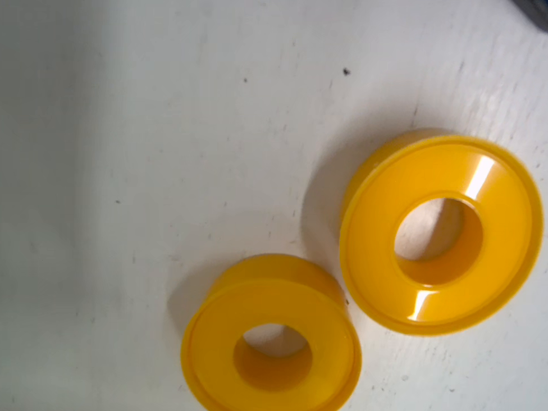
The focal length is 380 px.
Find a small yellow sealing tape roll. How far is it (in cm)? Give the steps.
Pixel: (263, 393)
Edge pixels: (204, 302), (351, 392)
Size in pixels = √((351 − 204)² + (392 − 302)²) = 172 px
Actual size ≈ 5.5 cm
Distance from the camera = focal length × actual size ÷ size in pixels = 380 × 5.5 ÷ 172 = 12.2 cm
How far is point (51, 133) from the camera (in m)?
0.107
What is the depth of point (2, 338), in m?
0.133
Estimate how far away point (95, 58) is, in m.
0.100
